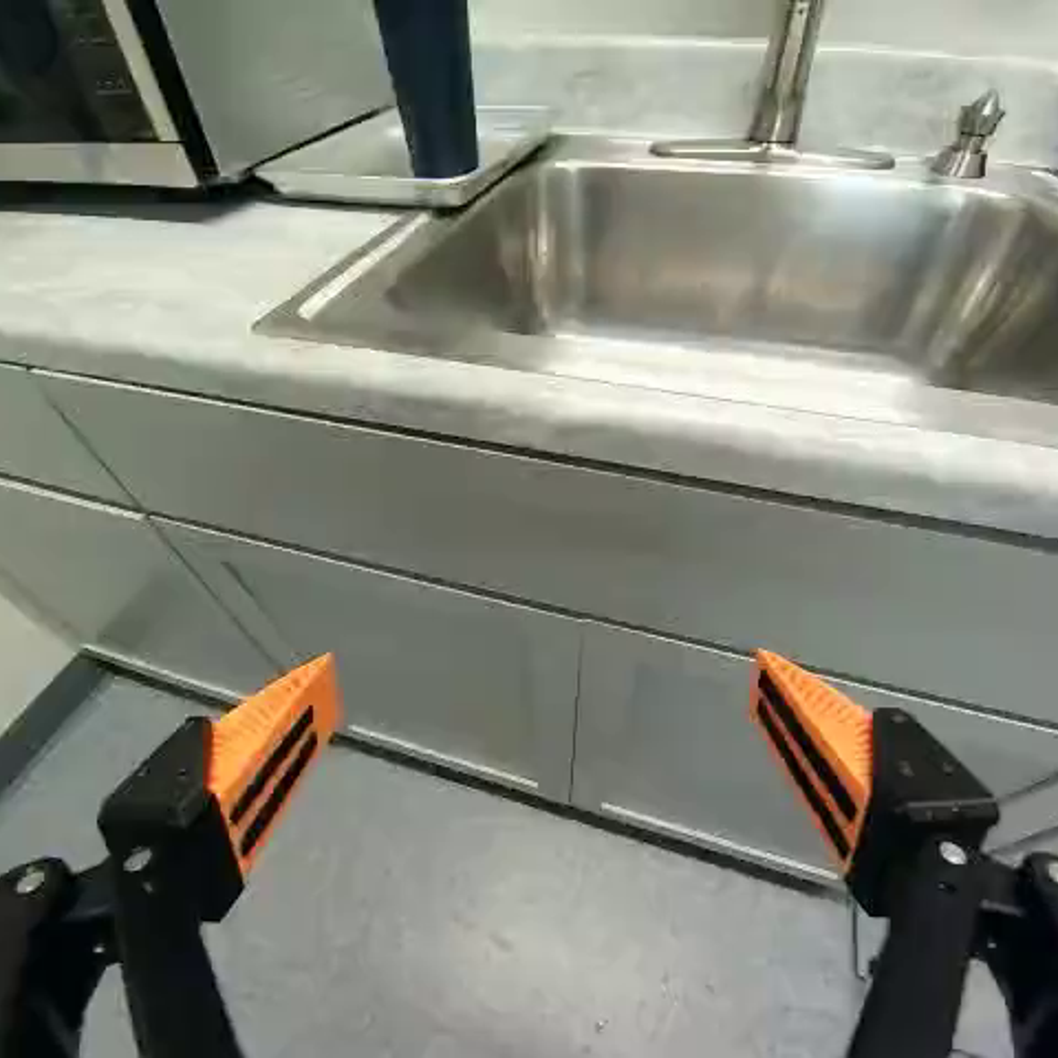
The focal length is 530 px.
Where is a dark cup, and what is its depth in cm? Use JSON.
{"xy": [424, 31], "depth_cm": 44.9}
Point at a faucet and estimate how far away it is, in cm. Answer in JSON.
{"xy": [772, 137], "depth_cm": 55.1}
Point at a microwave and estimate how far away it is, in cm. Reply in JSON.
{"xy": [159, 93], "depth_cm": 40.8}
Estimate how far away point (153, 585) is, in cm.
67.1
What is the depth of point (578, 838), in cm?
93.1
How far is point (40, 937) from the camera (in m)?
0.09
